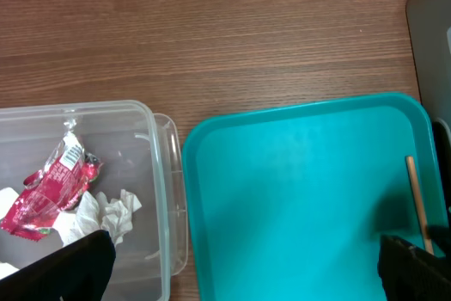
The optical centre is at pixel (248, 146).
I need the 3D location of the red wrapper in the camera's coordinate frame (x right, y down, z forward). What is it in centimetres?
[-20.5, 4.2, 29.7]
